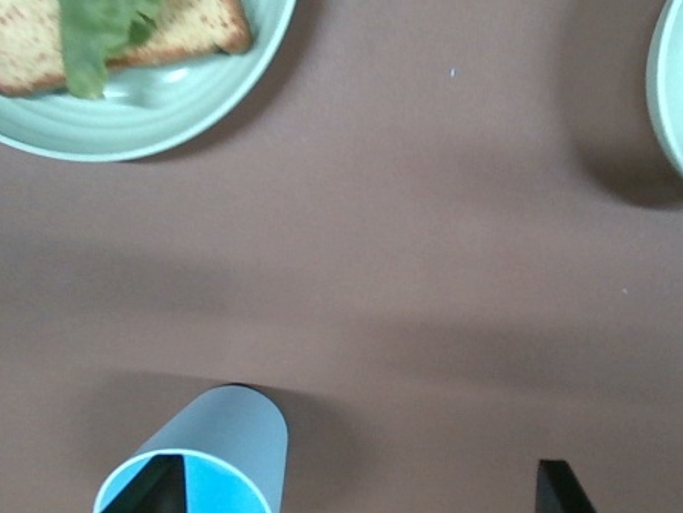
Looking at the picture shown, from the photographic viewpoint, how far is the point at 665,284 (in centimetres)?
29.3

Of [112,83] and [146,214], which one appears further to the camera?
[146,214]

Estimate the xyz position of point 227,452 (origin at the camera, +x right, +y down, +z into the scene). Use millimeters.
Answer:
(-48, 84, 257)

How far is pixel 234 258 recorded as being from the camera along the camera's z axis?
312 millimetres

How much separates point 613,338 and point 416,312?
10.6cm

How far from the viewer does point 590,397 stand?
0.311 m

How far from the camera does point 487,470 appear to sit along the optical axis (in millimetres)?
327

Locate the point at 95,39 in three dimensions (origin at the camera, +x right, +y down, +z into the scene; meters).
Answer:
(-0.100, -0.089, 0.254)

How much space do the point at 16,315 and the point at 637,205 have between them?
32.8 cm

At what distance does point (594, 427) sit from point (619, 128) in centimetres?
16.2

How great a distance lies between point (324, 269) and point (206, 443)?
10.1cm

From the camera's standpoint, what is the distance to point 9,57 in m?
0.275

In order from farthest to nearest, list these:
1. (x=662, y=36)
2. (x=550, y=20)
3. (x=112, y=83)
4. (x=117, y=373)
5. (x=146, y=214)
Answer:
(x=117, y=373)
(x=146, y=214)
(x=112, y=83)
(x=550, y=20)
(x=662, y=36)

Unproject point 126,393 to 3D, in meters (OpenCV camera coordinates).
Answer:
(-0.117, 0.075, 0.336)

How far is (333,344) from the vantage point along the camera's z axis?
318 mm

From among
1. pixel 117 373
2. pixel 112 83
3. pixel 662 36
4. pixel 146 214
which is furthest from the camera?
pixel 117 373

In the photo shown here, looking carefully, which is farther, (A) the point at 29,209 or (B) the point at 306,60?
(A) the point at 29,209

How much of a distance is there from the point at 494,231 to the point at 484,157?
3.7 cm

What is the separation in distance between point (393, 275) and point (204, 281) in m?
0.098

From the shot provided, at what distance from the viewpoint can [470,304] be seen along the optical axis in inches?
12.02

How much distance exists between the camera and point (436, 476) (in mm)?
331

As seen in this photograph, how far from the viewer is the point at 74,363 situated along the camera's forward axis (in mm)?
335
